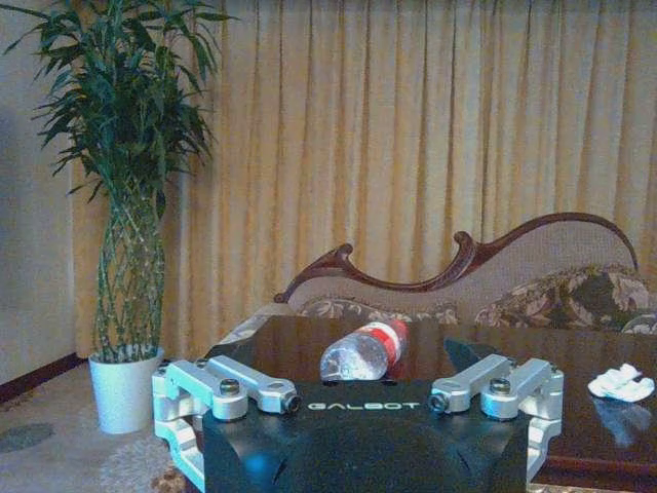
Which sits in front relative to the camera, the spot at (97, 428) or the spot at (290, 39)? spot at (97, 428)
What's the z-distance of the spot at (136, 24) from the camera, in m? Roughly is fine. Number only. 1.9
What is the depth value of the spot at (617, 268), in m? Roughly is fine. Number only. 1.6
